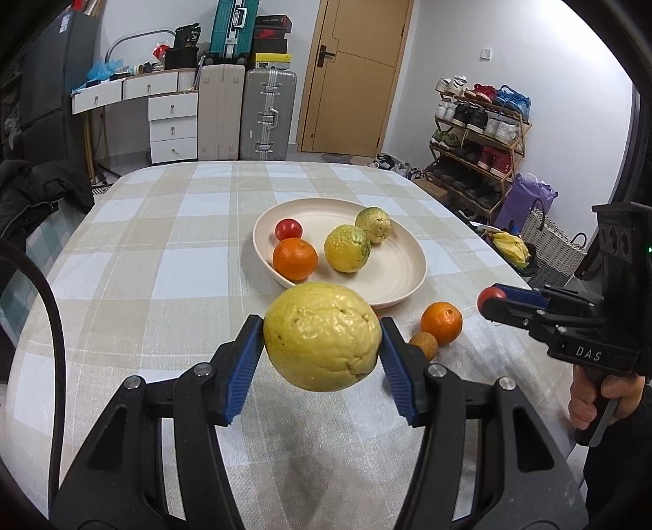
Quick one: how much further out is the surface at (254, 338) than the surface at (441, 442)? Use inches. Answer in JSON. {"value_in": 2.1}
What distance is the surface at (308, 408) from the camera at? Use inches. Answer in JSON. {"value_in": 6.9}
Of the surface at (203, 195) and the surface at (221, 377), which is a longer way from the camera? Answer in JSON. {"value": "surface at (203, 195)"}
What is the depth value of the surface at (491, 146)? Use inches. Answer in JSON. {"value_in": 54.0}
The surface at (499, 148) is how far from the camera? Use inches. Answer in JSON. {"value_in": 53.4}
